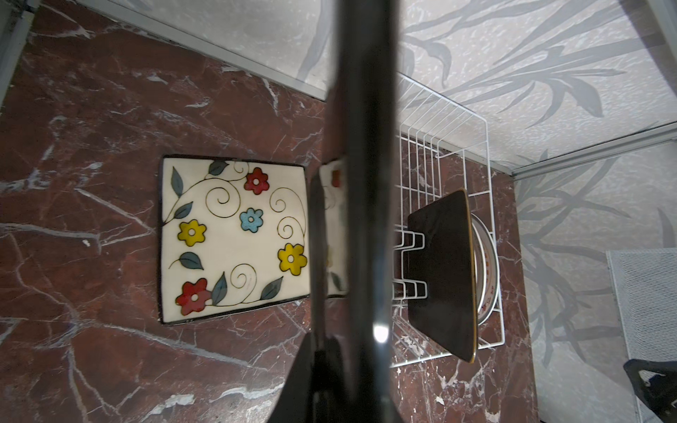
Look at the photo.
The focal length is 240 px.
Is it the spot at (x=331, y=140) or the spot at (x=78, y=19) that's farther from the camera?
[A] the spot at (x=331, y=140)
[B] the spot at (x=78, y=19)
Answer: B
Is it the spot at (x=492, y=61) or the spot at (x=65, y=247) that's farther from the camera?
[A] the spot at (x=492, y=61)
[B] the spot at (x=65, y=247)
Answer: A
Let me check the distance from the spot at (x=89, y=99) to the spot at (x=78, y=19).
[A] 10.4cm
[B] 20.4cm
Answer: A
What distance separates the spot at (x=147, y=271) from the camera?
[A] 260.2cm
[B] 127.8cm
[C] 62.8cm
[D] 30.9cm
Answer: D
